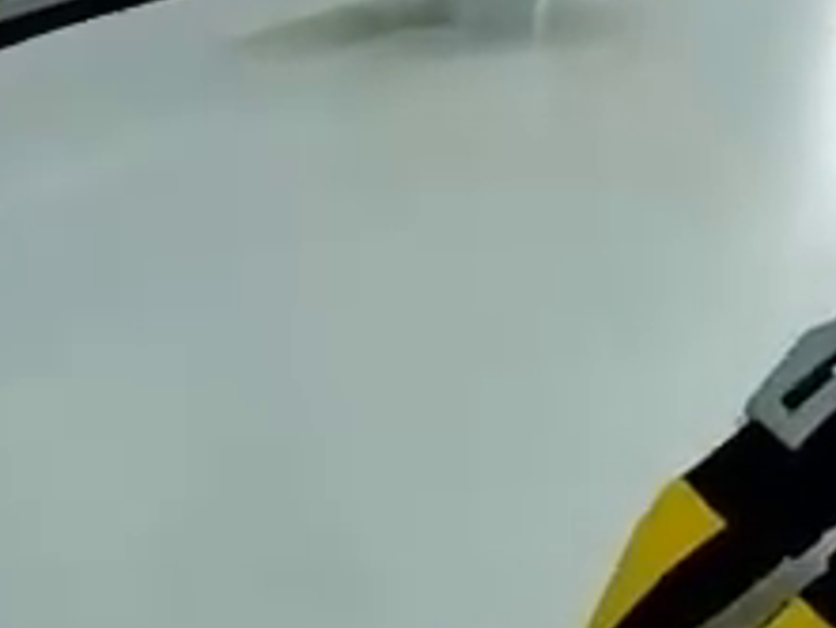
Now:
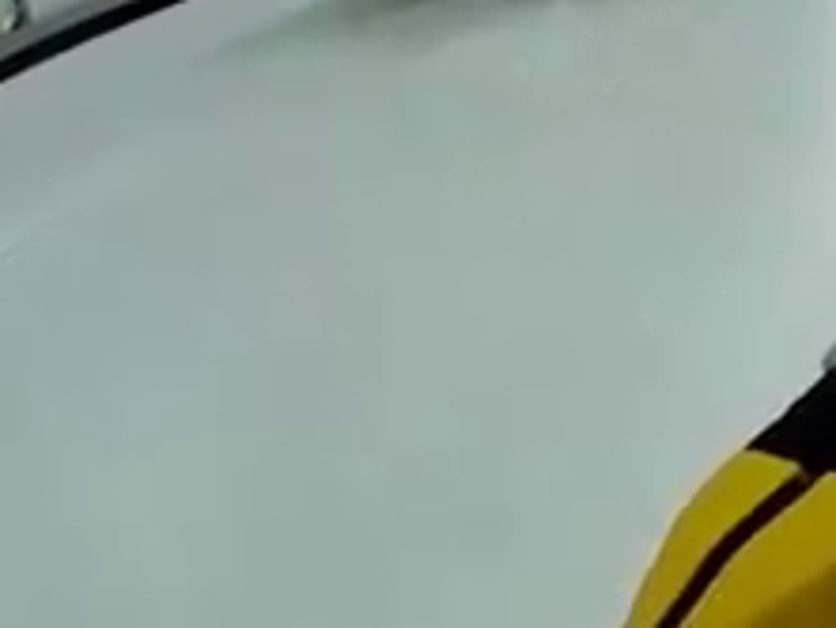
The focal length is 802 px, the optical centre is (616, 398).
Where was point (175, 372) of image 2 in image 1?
[180, 353]
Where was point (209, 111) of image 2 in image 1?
[200, 112]
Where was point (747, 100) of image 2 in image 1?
[709, 158]
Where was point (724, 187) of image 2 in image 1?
[686, 237]
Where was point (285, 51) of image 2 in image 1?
[272, 61]
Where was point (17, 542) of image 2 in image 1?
[24, 493]
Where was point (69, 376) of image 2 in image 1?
[73, 346]
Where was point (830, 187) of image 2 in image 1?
[781, 245]
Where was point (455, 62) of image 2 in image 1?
[438, 93]
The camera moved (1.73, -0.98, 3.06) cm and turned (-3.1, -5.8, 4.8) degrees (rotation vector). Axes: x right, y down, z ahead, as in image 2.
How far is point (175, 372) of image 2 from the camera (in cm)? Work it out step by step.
Match in image 1: (180, 353)
Lens distortion: too large to triangulate
Depth ≈ 24.2 cm
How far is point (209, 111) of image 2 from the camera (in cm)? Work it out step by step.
Match in image 1: (200, 112)
Lens distortion: too large to triangulate
Depth ≈ 47.1 cm
